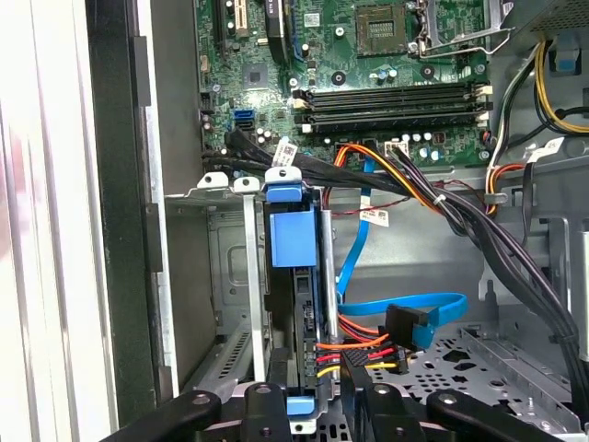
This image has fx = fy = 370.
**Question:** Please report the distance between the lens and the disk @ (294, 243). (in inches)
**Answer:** Estimated at 6.9 inches.

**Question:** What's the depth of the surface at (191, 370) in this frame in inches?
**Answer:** Roughly 9.5 inches from the viewpoint.

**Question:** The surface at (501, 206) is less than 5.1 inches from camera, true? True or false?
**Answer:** false

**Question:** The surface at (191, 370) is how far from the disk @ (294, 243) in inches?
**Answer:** It's about 5.0 inches.

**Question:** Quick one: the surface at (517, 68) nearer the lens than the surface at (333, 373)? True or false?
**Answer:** false

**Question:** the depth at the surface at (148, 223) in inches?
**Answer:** About 6.6 inches from the camera.

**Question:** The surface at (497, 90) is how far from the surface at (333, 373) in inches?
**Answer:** roughly 10.9 inches

